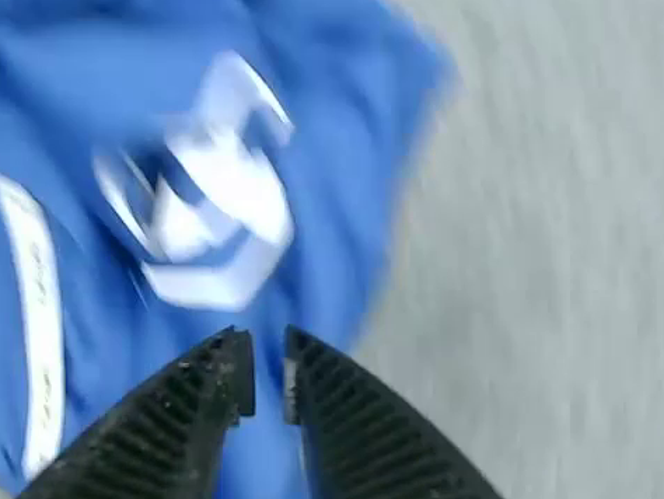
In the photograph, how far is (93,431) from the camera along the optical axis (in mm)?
99

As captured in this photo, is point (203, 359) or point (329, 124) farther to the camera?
point (329, 124)

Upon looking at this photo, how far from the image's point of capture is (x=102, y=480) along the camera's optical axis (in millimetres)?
89

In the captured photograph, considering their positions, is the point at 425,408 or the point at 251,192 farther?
the point at 425,408

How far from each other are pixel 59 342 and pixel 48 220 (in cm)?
4.5

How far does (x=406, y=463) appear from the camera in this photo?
0.313 feet

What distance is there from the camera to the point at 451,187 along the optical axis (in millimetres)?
301

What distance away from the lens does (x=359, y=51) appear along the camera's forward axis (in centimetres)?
25.8

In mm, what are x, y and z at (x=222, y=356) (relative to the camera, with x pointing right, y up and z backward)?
(-21, -21, -123)

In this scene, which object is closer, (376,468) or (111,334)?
(376,468)

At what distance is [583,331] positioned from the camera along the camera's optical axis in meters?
0.354

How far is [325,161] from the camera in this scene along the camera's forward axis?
25.3 centimetres

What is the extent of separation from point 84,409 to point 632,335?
0.970 ft

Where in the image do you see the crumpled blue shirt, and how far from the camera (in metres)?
(121, 128), 0.210 metres

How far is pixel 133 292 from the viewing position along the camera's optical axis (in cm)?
24.3

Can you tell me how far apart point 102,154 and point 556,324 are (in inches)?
9.75

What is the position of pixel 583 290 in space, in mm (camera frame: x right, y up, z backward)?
(134, -22, -348)

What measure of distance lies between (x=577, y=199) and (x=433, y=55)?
117mm
